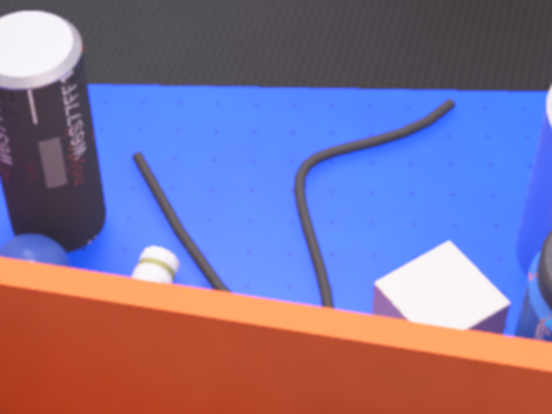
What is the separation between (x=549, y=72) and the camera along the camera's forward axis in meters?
1.93

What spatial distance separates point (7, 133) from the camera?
25.92 inches

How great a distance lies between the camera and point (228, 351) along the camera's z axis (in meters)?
0.58

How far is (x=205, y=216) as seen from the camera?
750 mm

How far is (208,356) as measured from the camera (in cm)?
58.2

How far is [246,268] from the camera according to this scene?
0.73 m

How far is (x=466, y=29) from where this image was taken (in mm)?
1992

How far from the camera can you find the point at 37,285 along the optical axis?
0.57m

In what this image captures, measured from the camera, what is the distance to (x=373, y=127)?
0.79m
